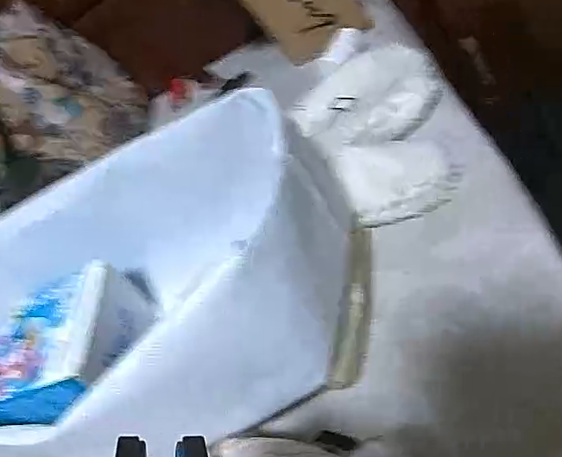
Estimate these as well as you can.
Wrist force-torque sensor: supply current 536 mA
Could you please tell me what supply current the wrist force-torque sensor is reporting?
The wrist force-torque sensor is reporting a supply current of 536 mA.
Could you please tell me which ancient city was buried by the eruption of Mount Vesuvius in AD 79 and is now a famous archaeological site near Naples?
The city was Pompeii.
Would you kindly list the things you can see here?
I can see an open bin with a colourful package inside, two rounded fluffy-looking items, a piece of brown cardboard, some patterned fabric and a pale tabletop.
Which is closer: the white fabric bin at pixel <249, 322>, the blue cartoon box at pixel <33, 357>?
the white fabric bin
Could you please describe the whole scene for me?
The slightly blurry view looks down on a pale surface holding a large open container with a printed package in it. Two soft-looking rounded items and a piece of cardboard lie beyond it, with floral-patterned fabric off to the left. The tips of the gripper show at the bottom edge.
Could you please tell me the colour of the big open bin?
White, slightly bluish
